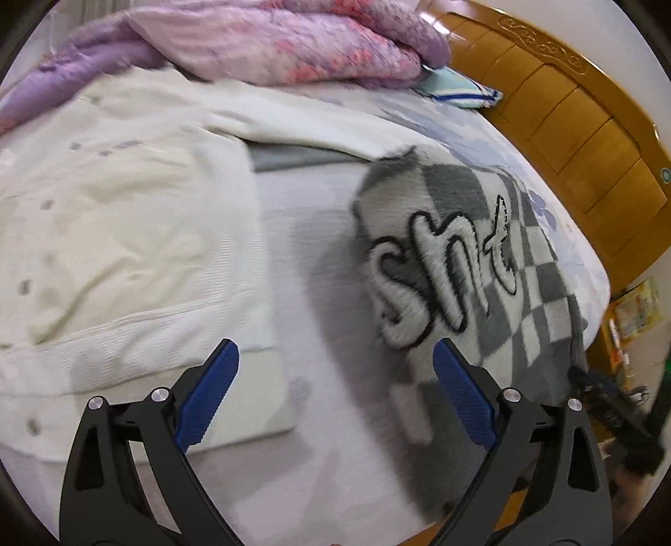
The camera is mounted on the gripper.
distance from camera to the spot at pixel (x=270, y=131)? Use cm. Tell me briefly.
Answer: The spot at pixel (x=270, y=131) sits about 29.5 centimetres away.
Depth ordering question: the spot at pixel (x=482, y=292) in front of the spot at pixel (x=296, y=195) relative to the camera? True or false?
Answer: True.
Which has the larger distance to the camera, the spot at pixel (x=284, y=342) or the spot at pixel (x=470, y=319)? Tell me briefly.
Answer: My answer is the spot at pixel (x=284, y=342).
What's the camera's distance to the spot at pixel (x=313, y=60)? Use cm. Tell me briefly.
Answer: Close to 41.9 centimetres.
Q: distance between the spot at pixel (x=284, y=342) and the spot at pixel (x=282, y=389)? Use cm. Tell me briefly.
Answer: 3.5 centimetres
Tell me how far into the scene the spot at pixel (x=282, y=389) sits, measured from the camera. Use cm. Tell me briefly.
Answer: Estimated at 16.5 centimetres.
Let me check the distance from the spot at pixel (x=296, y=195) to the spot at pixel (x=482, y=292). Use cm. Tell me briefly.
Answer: I get 20.5 centimetres.
